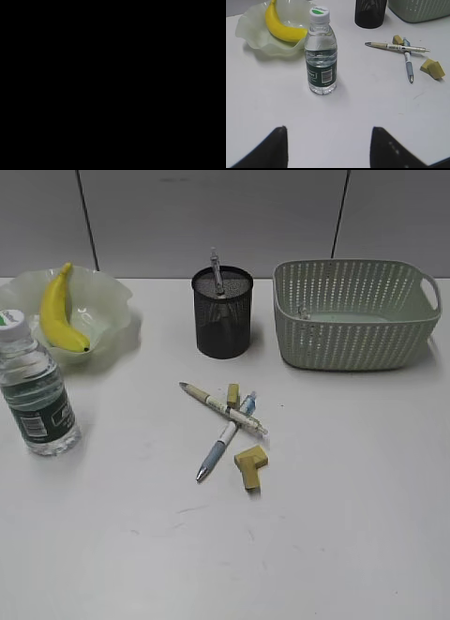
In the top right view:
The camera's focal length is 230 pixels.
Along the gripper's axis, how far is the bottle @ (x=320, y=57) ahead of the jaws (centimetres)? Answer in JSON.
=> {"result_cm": 27.4}
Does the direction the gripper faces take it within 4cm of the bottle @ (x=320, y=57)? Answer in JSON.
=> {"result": true}
